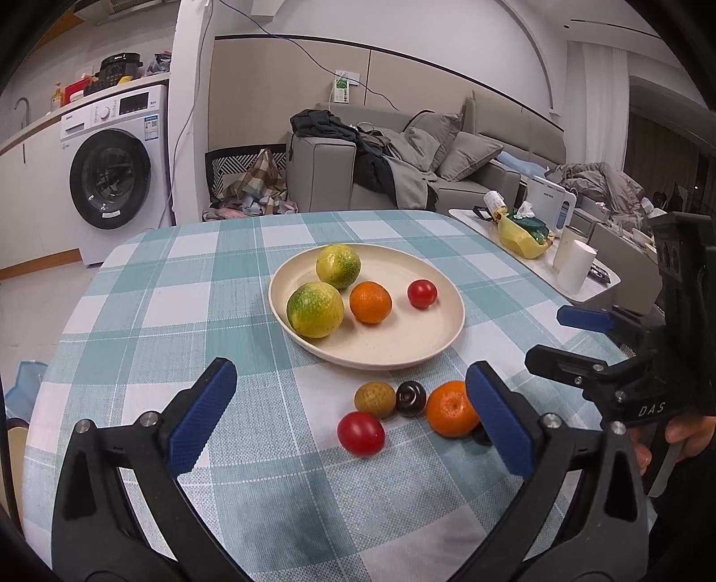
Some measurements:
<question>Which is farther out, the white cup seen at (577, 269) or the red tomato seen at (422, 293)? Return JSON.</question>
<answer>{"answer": "white cup"}</answer>
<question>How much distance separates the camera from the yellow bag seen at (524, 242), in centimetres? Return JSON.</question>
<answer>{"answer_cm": 63.6}</answer>
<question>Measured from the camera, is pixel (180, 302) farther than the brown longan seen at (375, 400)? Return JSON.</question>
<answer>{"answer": true}</answer>
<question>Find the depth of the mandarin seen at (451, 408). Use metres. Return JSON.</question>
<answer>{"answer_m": 0.161}</answer>
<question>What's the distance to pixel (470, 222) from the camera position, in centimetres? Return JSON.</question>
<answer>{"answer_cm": 86.0}</answer>
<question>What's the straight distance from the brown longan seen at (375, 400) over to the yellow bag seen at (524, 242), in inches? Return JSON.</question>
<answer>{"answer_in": 26.7}</answer>
